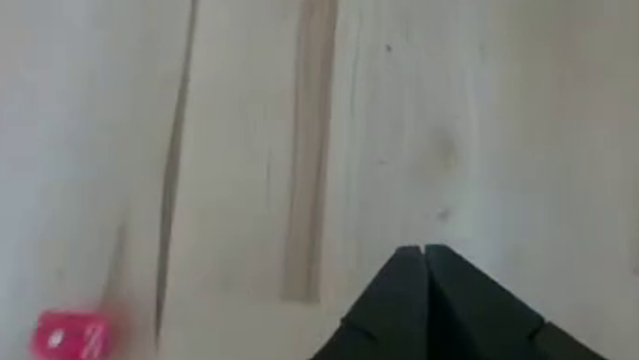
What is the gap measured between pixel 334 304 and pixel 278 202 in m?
0.03

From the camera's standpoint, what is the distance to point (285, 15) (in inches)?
7.26

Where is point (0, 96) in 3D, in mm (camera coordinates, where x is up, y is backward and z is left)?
(26, -191, 97)

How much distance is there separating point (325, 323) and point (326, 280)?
1.2cm

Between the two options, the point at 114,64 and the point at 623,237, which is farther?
the point at 114,64

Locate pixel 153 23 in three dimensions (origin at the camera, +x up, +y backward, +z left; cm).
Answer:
(4.8, -18.9, 5.1)

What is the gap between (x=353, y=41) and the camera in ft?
0.59

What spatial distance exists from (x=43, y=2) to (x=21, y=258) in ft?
0.26

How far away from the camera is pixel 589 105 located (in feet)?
0.56

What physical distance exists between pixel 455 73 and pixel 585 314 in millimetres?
77

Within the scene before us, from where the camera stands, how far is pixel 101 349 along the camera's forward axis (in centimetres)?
17.2

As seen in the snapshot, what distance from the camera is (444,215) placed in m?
0.17

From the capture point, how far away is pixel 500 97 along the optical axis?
0.566 feet

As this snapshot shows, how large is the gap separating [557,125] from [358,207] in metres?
0.06

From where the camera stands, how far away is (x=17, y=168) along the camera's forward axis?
0.19 m

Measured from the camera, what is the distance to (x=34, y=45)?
0.631 feet

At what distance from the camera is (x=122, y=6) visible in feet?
0.63

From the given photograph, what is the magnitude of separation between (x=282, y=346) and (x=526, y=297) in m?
0.07

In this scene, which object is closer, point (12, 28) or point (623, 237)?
point (623, 237)

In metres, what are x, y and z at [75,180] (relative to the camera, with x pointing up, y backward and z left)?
(0.000, -0.183, 0.071)
